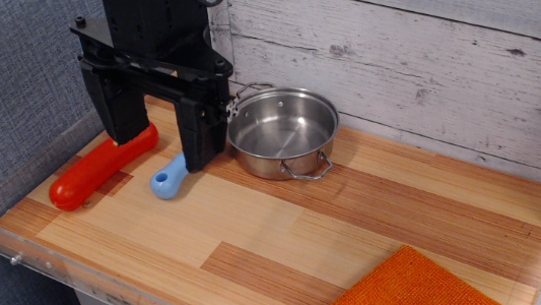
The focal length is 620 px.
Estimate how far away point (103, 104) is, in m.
0.34
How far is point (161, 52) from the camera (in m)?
0.30
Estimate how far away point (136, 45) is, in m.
0.30
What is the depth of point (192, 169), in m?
0.34
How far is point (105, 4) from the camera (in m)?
0.29
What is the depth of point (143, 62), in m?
0.30
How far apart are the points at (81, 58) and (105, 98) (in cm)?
2.7
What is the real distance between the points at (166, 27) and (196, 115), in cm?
4.4
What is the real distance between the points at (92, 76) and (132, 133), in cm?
4.6
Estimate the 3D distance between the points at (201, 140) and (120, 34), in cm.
6.4
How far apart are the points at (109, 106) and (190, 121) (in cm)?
6.1
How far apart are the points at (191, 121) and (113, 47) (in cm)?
5.5
